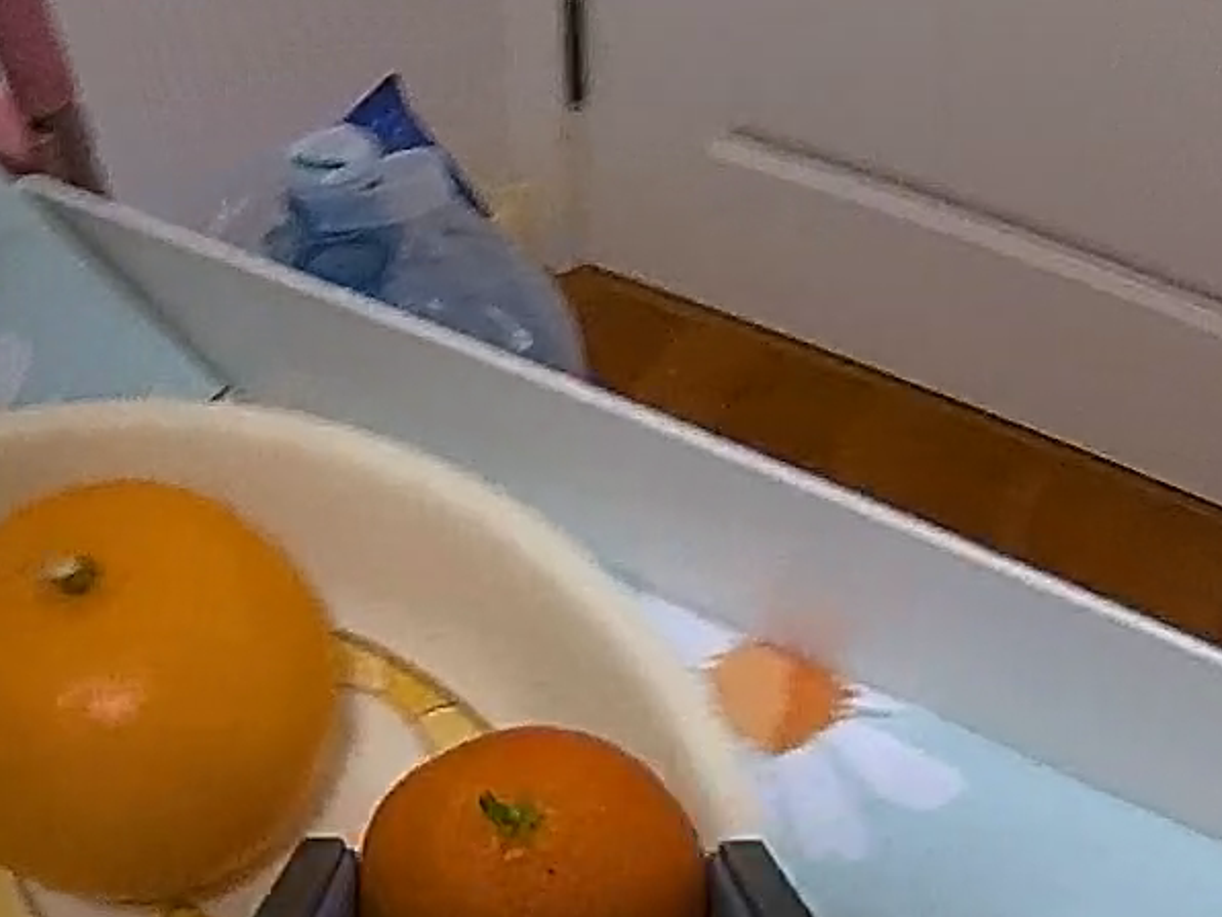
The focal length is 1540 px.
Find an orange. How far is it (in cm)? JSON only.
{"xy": [117, 673], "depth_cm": 19.3}
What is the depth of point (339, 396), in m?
0.268
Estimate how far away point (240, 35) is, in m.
1.050
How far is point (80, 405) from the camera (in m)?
0.252
